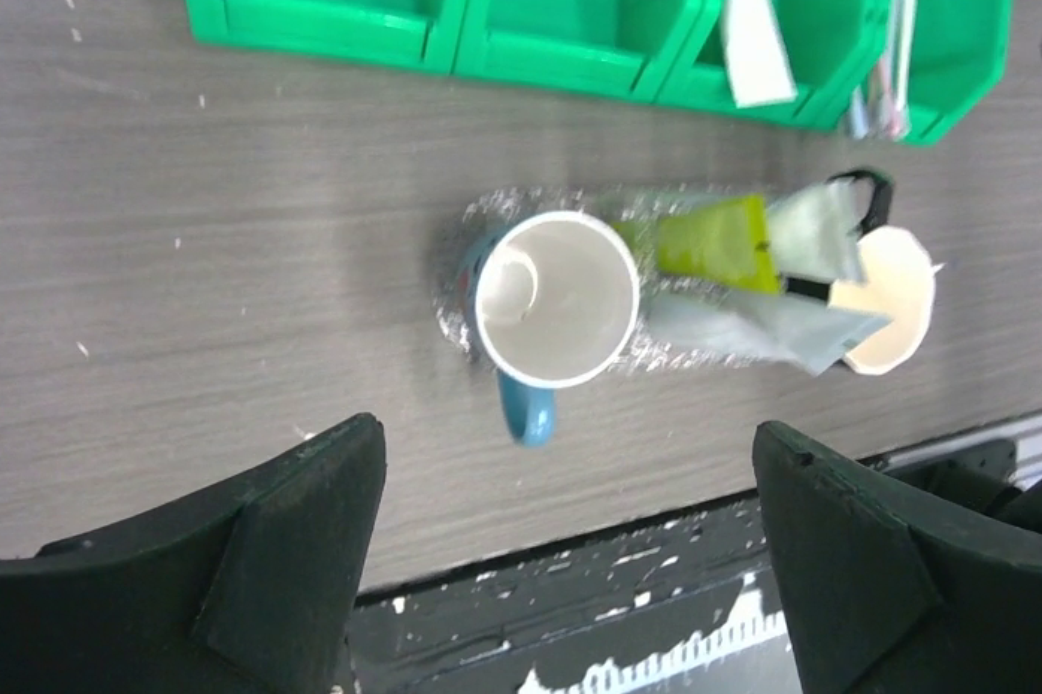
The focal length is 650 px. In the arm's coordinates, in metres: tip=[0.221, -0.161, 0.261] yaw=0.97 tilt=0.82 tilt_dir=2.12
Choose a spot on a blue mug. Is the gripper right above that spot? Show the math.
Blue mug: at (548, 273)
Where the gripper would land: (401, 326)
Error right in the picture ≈ 0.082 m
Error up in the picture ≈ 0.031 m
Picture right, in the arm's axes = (cos(yaw), sin(yaw)) = (cos(0.97), sin(0.97)) = (0.565, 0.825)
Picture up, in the arm's axes = (-sin(yaw), cos(yaw)) = (-0.825, 0.565)
Move = error right × picture right + error up × picture up = 0.082 × (0.565, 0.825) + 0.031 × (-0.825, 0.565) = (0.021, 0.085) m
Target = tip + move = (0.221, -0.161) + (0.021, 0.085) = (0.242, -0.076) m
Length of the move = √(0.021² + 0.085²) = 0.088 m
Lined up (within 0.02 m)? 0.088 ≥ 0.02, so no
